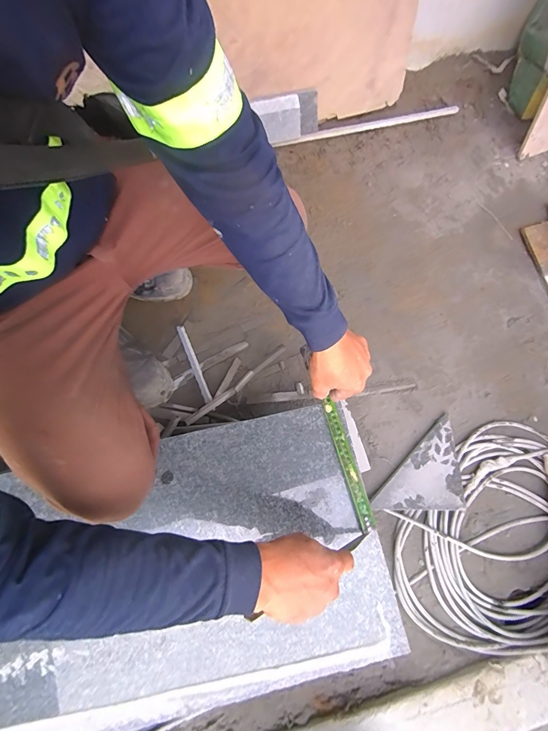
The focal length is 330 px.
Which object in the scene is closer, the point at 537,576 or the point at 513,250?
the point at 537,576

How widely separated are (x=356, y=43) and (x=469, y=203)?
1.524 ft

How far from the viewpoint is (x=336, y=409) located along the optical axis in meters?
0.561

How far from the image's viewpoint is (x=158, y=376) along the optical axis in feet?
2.253

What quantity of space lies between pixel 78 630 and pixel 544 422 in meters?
0.925

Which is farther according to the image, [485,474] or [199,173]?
[485,474]

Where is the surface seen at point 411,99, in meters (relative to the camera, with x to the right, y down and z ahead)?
(0.397, -0.767, 0.961)

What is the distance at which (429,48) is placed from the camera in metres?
0.918

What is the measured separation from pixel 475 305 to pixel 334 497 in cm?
60.7

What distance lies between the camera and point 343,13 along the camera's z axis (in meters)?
0.725

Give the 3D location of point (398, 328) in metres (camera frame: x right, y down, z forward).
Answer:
(0.298, -0.090, 0.798)

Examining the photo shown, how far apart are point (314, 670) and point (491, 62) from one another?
59.19 inches

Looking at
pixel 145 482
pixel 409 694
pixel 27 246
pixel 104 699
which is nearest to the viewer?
pixel 27 246

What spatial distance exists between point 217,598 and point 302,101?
1.020 metres

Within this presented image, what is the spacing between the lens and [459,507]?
0.697 m

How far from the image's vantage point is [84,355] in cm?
41.1

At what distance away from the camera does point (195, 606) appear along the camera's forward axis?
1.023ft

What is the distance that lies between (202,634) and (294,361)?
0.523 m

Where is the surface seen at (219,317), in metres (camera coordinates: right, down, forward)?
(-0.130, -0.116, 0.798)

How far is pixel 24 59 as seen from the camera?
0.194m

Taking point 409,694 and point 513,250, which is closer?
point 409,694

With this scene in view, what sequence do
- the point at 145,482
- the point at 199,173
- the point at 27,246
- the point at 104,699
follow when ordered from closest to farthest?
the point at 27,246, the point at 199,173, the point at 145,482, the point at 104,699

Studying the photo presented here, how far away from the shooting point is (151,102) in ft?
0.893
